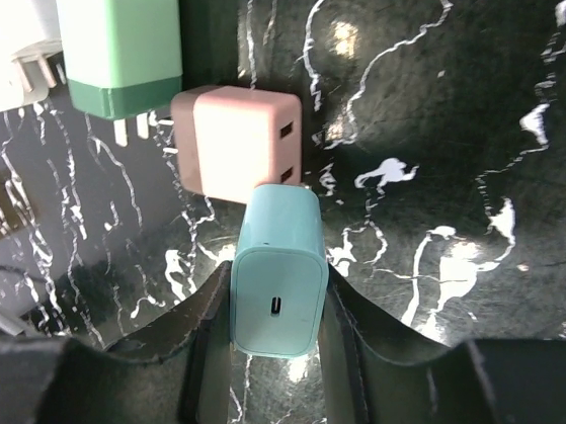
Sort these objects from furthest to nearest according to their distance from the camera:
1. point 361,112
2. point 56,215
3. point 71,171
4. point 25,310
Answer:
point 25,310, point 56,215, point 71,171, point 361,112

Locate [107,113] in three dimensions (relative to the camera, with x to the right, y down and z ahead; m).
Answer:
(-0.066, -0.037, 0.148)

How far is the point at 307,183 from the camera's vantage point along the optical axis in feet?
0.548

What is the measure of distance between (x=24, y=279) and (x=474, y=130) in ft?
1.323

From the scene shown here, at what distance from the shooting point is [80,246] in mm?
288

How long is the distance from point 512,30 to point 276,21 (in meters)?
0.076

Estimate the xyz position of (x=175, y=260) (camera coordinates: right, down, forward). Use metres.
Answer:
(-0.064, 0.029, 0.237)

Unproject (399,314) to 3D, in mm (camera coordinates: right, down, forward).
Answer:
(51, 45, 173)

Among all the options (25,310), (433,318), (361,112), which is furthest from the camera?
(25,310)

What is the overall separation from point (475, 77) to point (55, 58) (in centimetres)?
20.6

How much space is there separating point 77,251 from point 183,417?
26.2cm

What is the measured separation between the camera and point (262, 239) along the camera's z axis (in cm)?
11.2

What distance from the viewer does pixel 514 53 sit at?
0.370ft

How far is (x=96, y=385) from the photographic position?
44mm

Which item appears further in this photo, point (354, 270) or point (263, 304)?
point (354, 270)

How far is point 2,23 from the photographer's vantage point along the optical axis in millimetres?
174

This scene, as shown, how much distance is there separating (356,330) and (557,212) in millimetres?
87

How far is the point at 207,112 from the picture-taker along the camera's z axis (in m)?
0.144

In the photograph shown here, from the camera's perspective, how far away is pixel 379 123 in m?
0.141

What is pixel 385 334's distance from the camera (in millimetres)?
79

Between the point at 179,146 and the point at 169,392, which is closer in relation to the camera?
the point at 169,392

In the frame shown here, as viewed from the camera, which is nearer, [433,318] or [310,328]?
[310,328]

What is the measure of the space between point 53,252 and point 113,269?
0.248 feet
